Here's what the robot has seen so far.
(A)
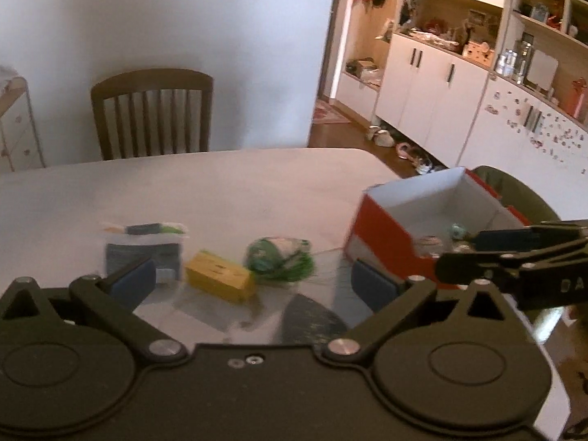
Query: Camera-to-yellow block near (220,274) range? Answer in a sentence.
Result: Relative to the camera, the yellow block near (220,274) sits at a depth of 337 mm.
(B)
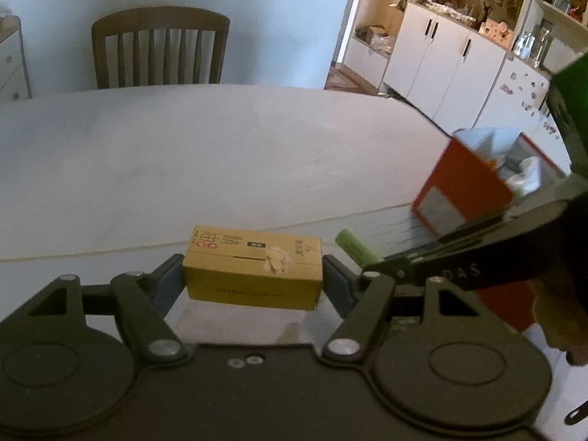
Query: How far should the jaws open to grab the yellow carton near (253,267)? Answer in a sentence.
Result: The real width of the yellow carton near (253,267) is roughly 33 mm.
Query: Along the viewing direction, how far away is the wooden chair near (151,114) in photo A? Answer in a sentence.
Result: The range from the camera to the wooden chair near (151,114) in photo A is 1008 mm.
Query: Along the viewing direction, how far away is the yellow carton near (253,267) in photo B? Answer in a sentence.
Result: The camera sees the yellow carton near (253,267) in photo B at a depth of 121 mm.
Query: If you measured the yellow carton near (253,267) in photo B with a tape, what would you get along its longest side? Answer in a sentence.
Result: At its longest, the yellow carton near (253,267) in photo B measures roughly 58 mm.
